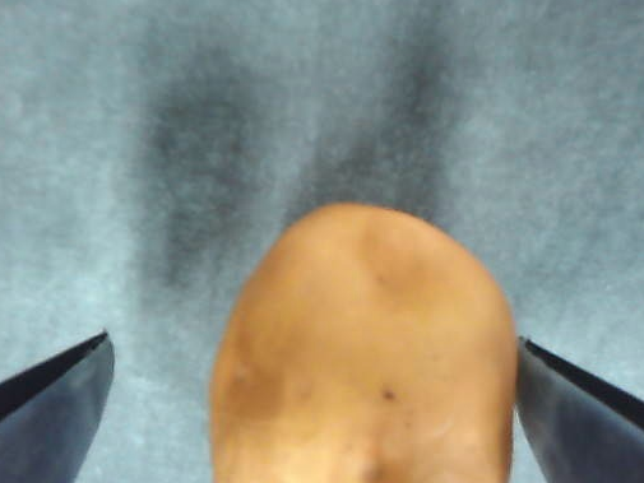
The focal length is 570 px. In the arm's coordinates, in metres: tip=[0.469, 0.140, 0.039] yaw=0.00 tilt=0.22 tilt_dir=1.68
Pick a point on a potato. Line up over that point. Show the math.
Potato: at (364, 391)
Going straight down, the gripper lands at: (321, 348)
Error right in the picture ~ 0.008 m
Error up in the picture ~ 0.005 m, after correcting for the viewing angle (in raw pixels, the point is below the landing spot)
Picture right, in the arm's axes = (cos(yaw), sin(yaw)) = (cos(0.00), sin(0.00)) = (1.000, 0.000)
Picture up, in the arm's axes = (-sin(yaw), cos(yaw)) = (0.000, 1.000)
Move = error right * picture right + error up * picture up = 0.008 * (1.000, 0.000) + 0.005 * (0.000, 1.000) = (0.008, 0.005) m
Goal = tip + move = (0.469, 0.140) + (0.008, 0.005) = (0.477, 0.145) m
Distance to move = sqrt(0.008**2 + 0.005**2) = 0.009 m
Lined up before moving (within 0.02 m)? 0.009 < 0.02, so yes
